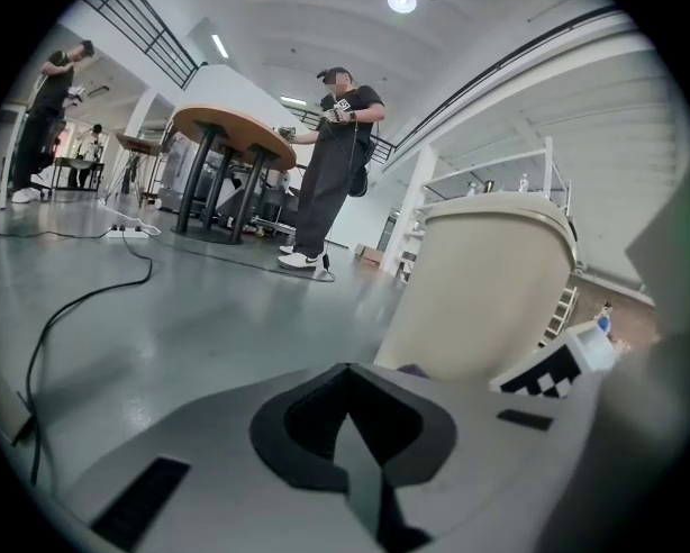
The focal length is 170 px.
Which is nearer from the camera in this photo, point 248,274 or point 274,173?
point 248,274

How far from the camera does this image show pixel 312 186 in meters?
1.012

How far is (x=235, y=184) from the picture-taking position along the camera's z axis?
149.5 centimetres

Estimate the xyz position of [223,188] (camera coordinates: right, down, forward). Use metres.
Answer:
(-1.310, -0.958, 1.479)

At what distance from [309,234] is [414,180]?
2.449m

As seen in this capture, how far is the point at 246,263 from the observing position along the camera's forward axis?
79.3 cm

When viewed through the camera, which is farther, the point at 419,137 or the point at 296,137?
the point at 419,137

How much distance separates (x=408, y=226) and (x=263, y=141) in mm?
2319

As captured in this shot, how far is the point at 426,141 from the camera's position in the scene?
2386mm

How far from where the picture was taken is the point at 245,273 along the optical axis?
672mm

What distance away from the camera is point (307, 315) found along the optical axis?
0.536m

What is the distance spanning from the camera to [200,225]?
131.5 cm

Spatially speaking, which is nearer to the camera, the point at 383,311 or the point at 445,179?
the point at 383,311

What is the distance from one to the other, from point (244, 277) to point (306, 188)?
733 mm

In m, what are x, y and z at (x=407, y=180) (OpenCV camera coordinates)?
(1.682, -2.609, 4.090)

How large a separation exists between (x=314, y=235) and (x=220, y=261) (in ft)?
1.891

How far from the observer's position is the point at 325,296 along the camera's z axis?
775 millimetres
